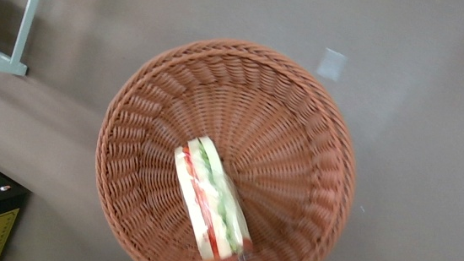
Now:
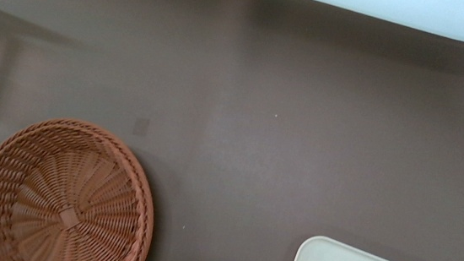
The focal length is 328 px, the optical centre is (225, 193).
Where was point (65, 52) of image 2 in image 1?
out of view
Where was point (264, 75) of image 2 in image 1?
out of view
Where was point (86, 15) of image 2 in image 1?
out of view
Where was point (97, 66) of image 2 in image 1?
out of view
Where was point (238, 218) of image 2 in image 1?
[435, 210]
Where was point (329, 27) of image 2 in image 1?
out of view
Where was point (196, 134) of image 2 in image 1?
[408, 91]
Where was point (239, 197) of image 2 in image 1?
[444, 185]
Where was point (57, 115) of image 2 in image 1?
[210, 25]
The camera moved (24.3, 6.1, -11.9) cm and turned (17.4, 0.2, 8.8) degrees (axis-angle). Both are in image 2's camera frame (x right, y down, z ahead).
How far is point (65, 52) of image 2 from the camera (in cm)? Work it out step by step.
In image 1: out of view, so can't triangulate
Depth ~ 55.8 cm
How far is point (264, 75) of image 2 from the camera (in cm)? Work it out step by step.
In image 1: out of view, so can't triangulate
Depth ~ 51.1 cm
